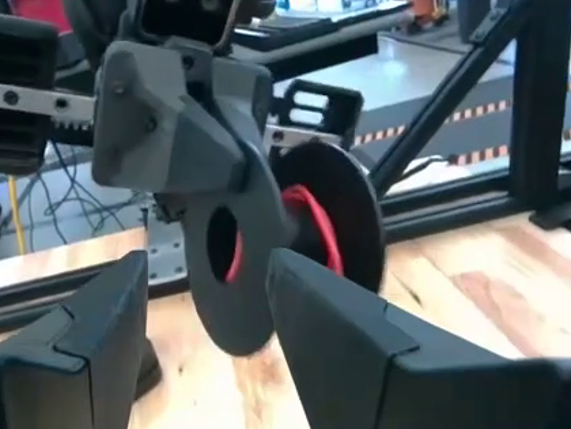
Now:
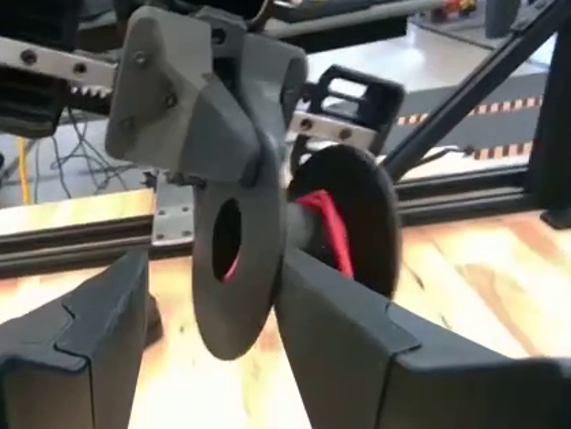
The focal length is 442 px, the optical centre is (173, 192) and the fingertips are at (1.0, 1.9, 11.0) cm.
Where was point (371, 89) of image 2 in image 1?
[332, 98]
